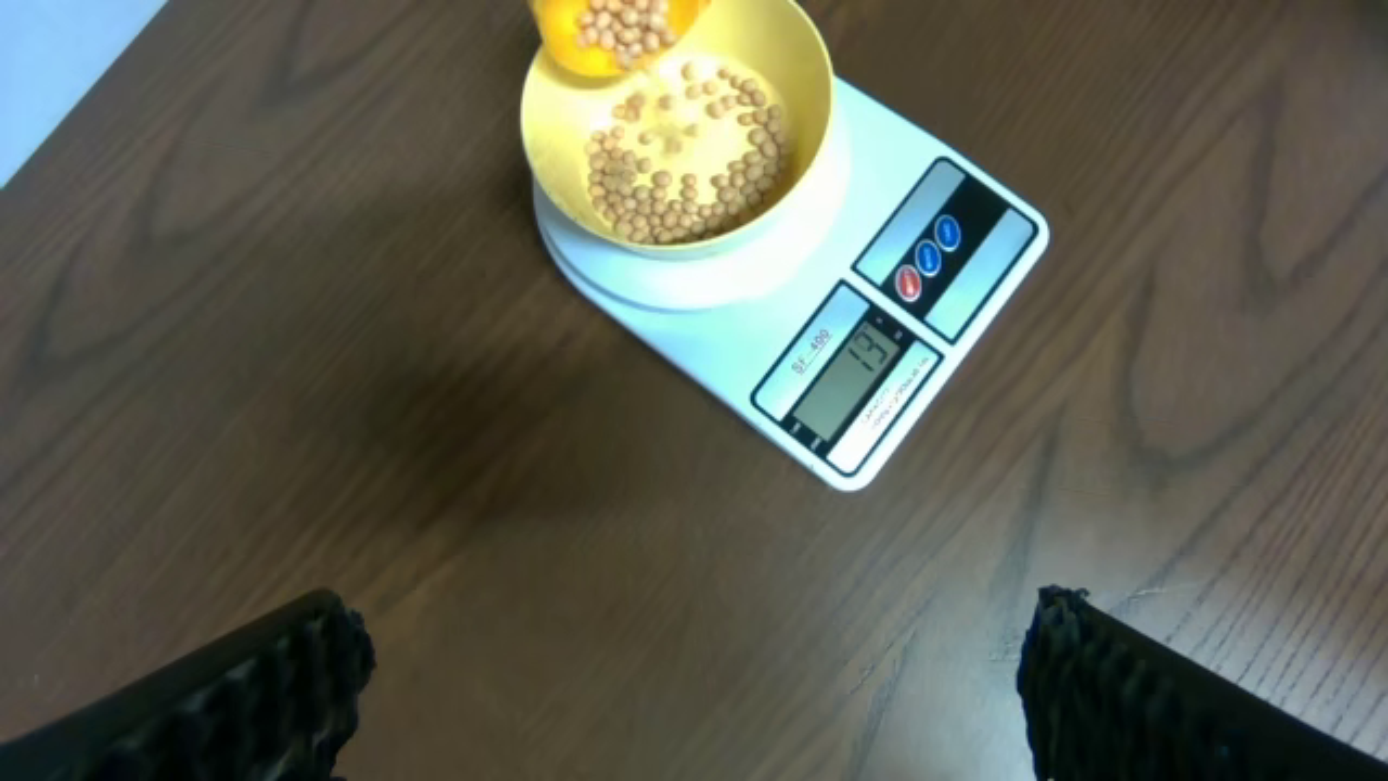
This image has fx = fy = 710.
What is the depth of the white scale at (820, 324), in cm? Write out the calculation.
True span ~ 15.0 cm
Opposite edges: (680, 366), (877, 104)
Apparent span = sqrt((877 - 680)**2 + (366 - 104)**2) = 328 px
Distance from the camera = focal length * true span / apparent span = 710 * 15.0 / 328 = 32.5 cm
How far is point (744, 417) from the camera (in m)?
0.299
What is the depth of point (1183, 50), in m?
0.333
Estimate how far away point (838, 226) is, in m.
0.310
